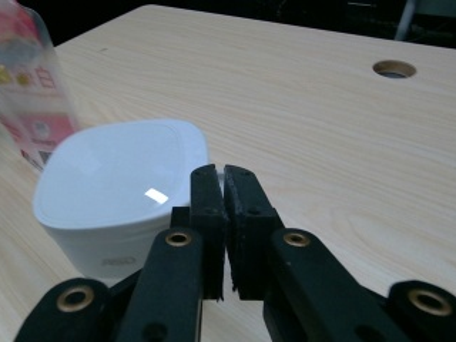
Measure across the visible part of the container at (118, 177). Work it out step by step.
Actual span ≈ 8.8 cm
Opposite edges: (66, 253), (163, 119)
Apparent span = √((163 - 66)² + (253 - 119)²) = 165 px
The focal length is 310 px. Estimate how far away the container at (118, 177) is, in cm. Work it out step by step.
Depth = focal length · actual span / apparent span = 310 · 8.8 / 165 = 16.5 cm
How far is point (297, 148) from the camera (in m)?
0.315
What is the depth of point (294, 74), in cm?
41.4
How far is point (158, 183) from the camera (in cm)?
14.6
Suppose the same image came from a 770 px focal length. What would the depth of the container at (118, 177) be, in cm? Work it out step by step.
Depth = focal length · actual span / apparent span = 770 · 8.8 / 165 = 41.1 cm
